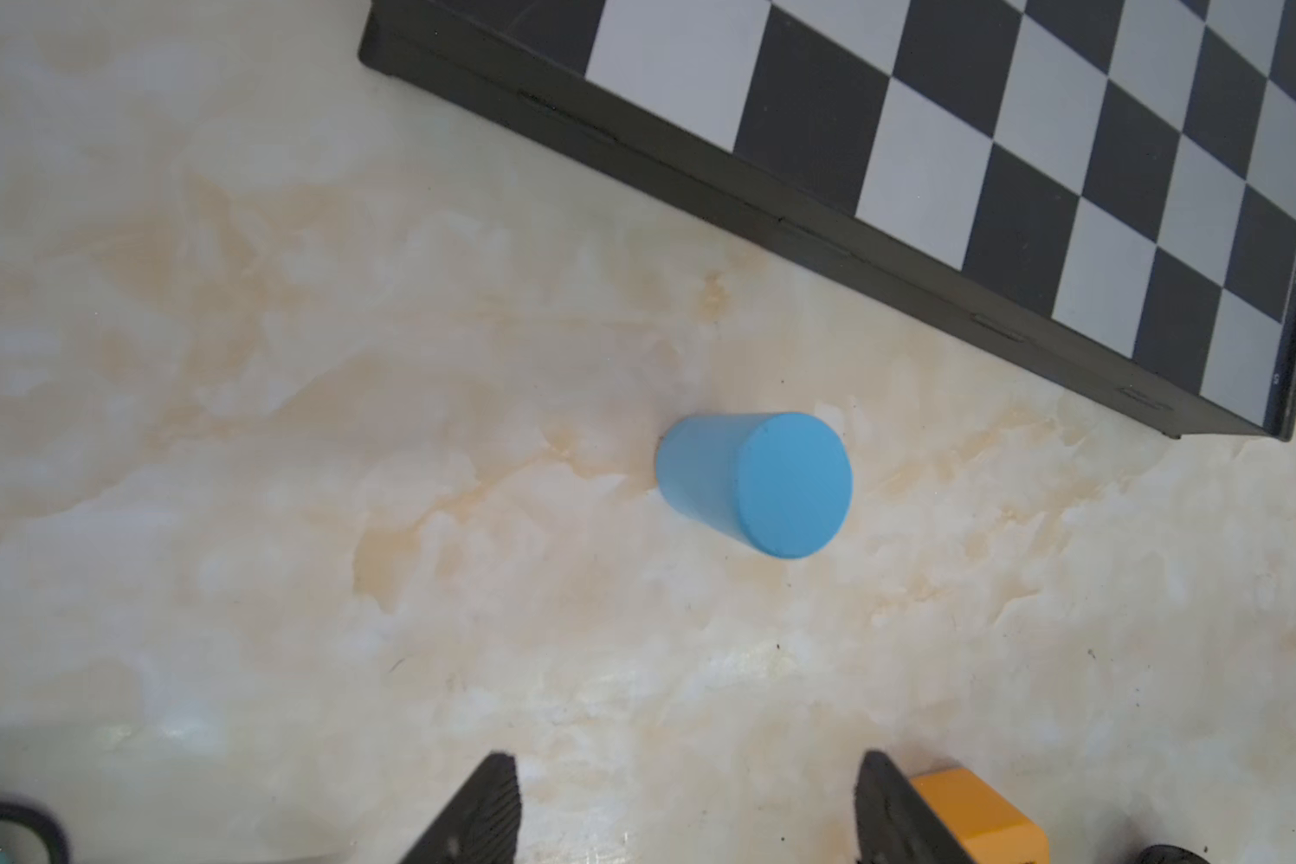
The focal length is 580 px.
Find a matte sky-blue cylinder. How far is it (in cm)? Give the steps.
Pixel: (752, 482)
Endpoints: (754, 415), (754, 546)
Span in pixels = 546 − 415 = 131 px
Actual span ≈ 2.6 cm
Distance from the camera = focal length × actual span / span in pixels = 580 × 2.6 / 131 = 11.5 cm
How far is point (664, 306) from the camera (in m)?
0.17
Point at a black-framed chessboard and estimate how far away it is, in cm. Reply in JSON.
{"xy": [945, 114], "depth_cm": 15.7}
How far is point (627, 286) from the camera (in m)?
0.17
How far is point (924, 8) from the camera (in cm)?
15.3
